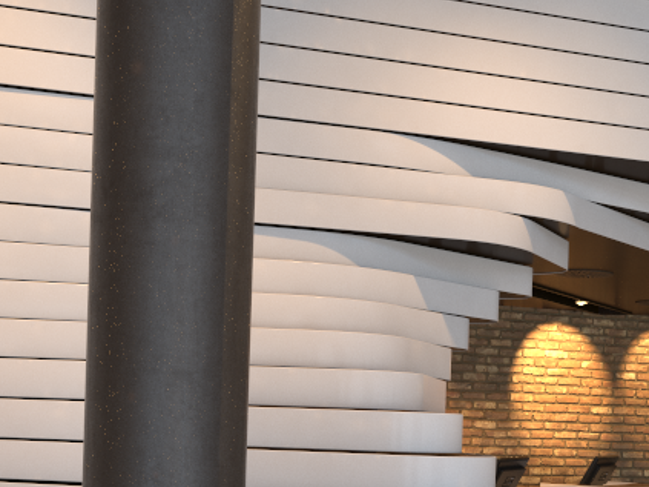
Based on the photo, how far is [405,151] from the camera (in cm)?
713

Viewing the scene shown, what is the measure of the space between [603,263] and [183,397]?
664cm

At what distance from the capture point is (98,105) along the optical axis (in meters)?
3.17

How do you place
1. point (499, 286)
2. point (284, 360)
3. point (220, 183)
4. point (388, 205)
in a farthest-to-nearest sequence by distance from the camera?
1. point (499, 286)
2. point (388, 205)
3. point (284, 360)
4. point (220, 183)

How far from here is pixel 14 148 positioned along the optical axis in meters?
6.50

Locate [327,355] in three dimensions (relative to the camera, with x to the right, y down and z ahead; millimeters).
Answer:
(14, 508, 6151)

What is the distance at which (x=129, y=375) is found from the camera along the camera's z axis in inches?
118

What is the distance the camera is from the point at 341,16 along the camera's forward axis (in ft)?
23.2

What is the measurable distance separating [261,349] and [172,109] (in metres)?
3.17

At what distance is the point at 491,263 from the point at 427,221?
0.86 metres

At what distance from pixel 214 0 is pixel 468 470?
2.97 meters

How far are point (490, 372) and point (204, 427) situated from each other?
9774 millimetres

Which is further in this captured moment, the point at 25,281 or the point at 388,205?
the point at 388,205

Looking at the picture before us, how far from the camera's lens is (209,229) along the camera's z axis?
307 centimetres

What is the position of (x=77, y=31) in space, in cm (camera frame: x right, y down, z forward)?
(-115, -97, 665)

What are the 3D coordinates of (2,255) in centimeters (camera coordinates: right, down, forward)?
(-147, 7, 636)

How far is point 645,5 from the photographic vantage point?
301 inches

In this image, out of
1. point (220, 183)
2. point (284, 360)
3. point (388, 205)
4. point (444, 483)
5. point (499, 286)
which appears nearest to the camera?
point (220, 183)

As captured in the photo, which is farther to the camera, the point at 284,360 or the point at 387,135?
the point at 387,135

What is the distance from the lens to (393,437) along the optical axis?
5.63 m

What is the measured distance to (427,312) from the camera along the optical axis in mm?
7026

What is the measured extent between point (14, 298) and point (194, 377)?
3.46 m

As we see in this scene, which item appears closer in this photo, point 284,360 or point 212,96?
point 212,96
